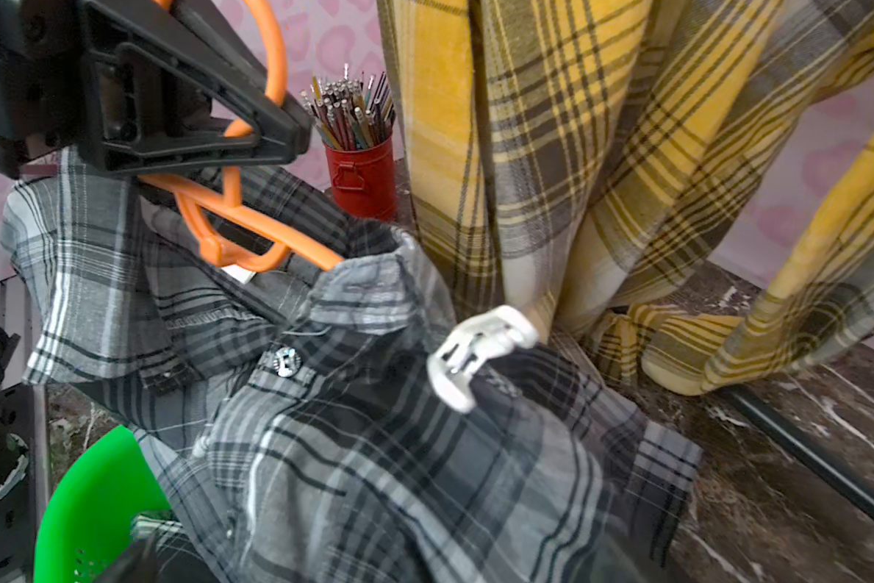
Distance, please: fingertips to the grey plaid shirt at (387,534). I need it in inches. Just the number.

0.6

